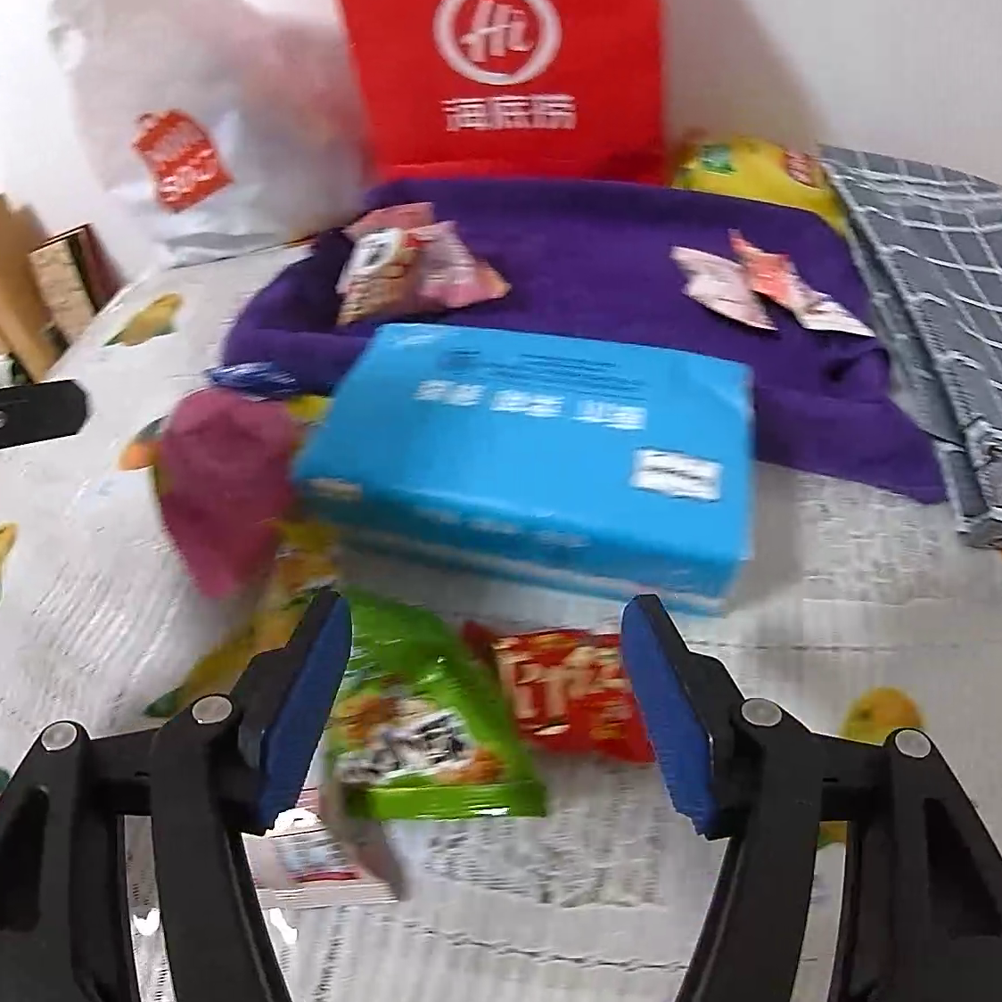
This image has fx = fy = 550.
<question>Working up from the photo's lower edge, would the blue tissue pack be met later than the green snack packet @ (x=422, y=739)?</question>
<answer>Yes</answer>
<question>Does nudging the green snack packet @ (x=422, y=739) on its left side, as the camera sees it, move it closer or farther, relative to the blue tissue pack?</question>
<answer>Closer</answer>
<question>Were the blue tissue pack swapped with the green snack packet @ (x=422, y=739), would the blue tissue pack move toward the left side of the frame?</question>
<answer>Yes</answer>
